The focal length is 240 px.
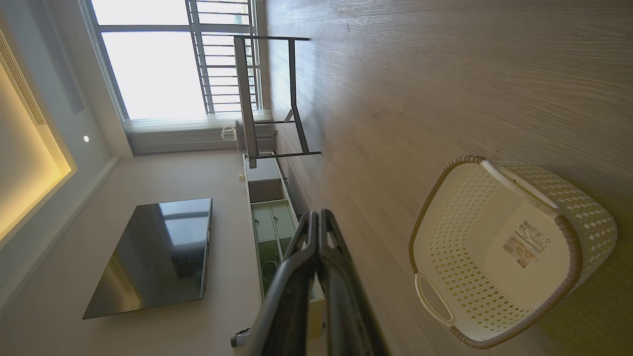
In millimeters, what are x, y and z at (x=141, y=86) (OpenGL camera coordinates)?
(-2356, 1221, -3250)

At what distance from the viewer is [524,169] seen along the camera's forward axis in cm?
34.8

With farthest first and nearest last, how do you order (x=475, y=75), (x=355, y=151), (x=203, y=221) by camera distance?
(x=203, y=221) → (x=355, y=151) → (x=475, y=75)

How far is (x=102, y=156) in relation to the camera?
307.3 centimetres

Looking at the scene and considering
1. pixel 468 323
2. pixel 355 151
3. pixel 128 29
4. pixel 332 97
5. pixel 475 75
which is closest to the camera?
pixel 468 323

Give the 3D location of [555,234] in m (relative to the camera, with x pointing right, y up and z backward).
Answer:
(0.383, -0.092, -0.377)

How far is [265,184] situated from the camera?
2327 mm

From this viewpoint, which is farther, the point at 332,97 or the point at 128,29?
the point at 128,29

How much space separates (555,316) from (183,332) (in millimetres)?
1805

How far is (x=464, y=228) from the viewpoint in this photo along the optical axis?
1.534 feet

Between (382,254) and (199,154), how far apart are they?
10.461ft

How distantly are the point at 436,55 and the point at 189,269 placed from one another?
76.70 inches

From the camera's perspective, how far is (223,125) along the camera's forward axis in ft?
11.339

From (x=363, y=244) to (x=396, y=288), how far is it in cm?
27.6

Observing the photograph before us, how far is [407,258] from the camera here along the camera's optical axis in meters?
0.806

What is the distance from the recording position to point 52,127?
2.275m

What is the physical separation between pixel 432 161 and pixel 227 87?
352.5 centimetres

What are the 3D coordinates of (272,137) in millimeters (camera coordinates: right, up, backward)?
(-621, 563, -3513)

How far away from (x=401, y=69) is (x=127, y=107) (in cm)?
390.7

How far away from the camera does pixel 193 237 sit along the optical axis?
2.025m

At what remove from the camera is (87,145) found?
282.6 cm

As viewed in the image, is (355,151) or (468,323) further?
(355,151)

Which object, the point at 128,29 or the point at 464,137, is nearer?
the point at 464,137
